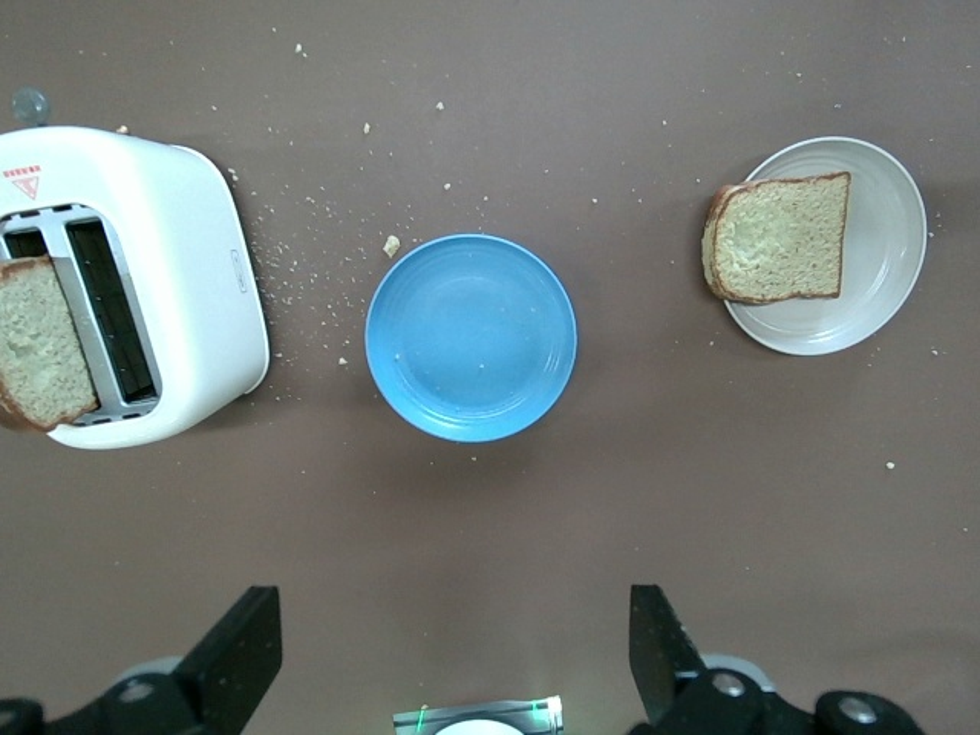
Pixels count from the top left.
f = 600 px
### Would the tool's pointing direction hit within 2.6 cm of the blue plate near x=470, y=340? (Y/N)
N

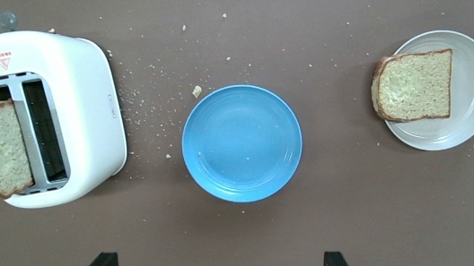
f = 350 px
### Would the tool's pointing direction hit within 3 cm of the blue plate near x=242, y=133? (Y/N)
Y

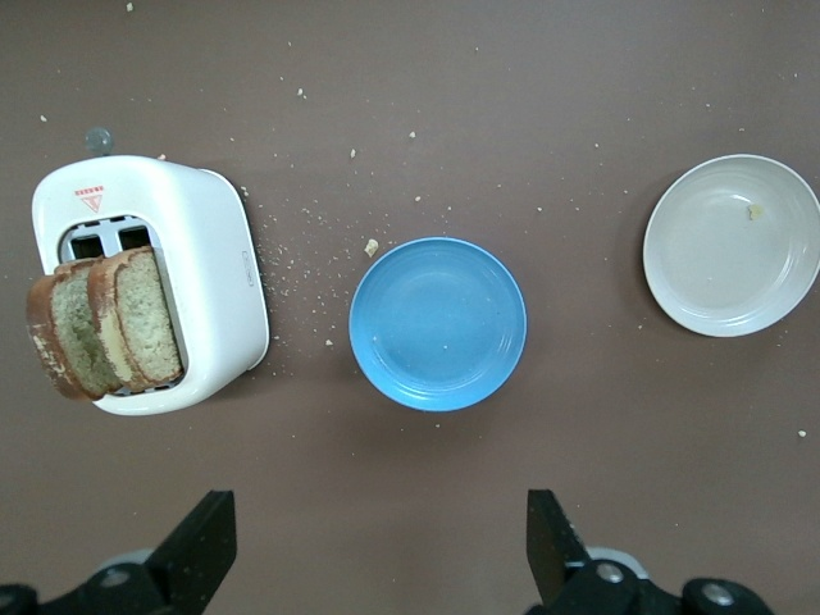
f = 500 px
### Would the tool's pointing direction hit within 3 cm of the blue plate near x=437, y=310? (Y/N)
N

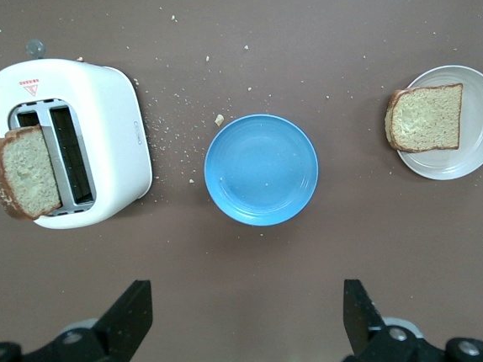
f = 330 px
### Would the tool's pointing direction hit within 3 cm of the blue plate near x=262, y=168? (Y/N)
Y

